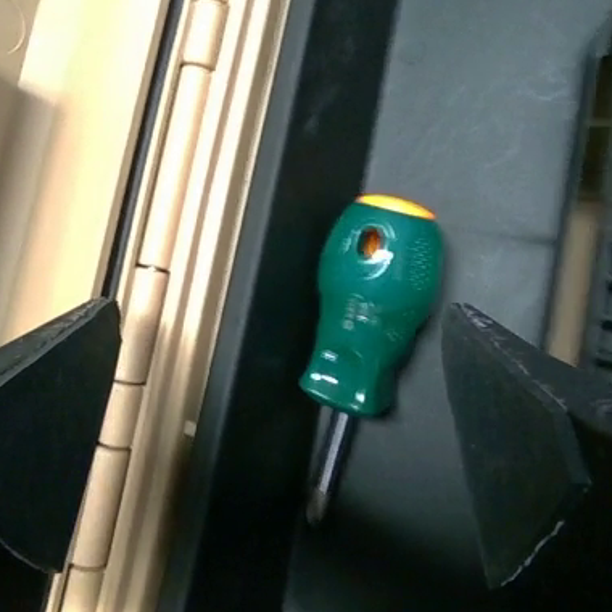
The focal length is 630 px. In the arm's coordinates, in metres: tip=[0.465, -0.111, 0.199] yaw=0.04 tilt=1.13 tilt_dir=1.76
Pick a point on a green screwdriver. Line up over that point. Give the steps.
Green screwdriver: at (379, 279)
Going straight down, the gripper lands at: (317, 328)
Error right in the picture ≈ 0.020 m
Error up in the picture ≈ 0.012 m
Picture right, in the arm's axes = (cos(yaw), sin(yaw)) = (cos(0.04), sin(0.04)) = (0.999, 0.040)
Picture up, in the arm's axes = (-sin(yaw), cos(yaw)) = (-0.040, 0.999)
Move = error right × picture right + error up × picture up = 0.020 × (0.999, 0.040) + 0.012 × (-0.040, 0.999) = (0.019, 0.013) m
Target = tip + move = (0.465, -0.111) + (0.019, 0.013) = (0.484, -0.098) m
Length of the move = √(0.019² + 0.013²) = 0.023 m
Lined up before moving (within 0.02 m)? 0.023 ≥ 0.02, so no
